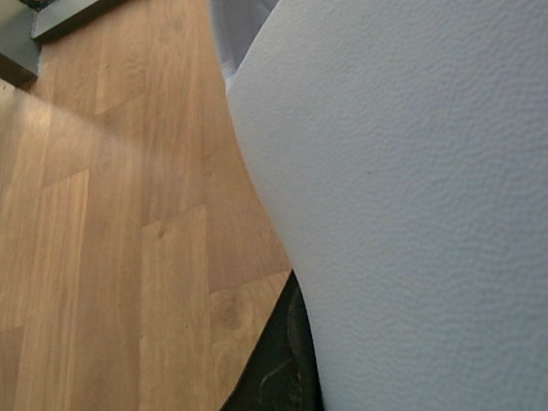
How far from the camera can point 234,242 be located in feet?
2.248

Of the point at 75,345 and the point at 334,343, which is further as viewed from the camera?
the point at 75,345

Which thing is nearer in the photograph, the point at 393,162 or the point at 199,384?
the point at 393,162

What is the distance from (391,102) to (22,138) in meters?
1.138

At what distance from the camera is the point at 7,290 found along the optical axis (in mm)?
899

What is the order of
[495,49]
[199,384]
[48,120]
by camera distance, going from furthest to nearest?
[48,120]
[199,384]
[495,49]

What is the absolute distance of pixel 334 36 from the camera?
0.219 feet

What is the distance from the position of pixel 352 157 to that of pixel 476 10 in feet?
0.075

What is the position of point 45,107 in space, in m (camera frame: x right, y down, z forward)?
(-0.475, -0.204, 1.058)

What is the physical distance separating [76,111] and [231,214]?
18.86 inches

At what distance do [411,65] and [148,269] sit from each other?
72.2 cm

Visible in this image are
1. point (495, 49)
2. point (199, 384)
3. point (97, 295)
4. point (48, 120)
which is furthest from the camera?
point (48, 120)

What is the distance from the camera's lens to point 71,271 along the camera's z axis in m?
0.835

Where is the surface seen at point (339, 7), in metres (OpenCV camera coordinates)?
(0.009, -0.026, 0.066)

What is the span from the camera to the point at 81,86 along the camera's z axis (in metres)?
1.022

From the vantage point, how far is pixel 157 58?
3.061 ft

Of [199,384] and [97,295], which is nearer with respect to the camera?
[199,384]

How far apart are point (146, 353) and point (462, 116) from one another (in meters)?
0.687

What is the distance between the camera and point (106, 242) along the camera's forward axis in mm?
818

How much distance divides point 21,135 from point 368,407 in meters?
1.149

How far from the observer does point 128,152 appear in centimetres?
87.6

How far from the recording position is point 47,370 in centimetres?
77.6

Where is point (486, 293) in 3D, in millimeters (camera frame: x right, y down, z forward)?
(25, 10, 61)
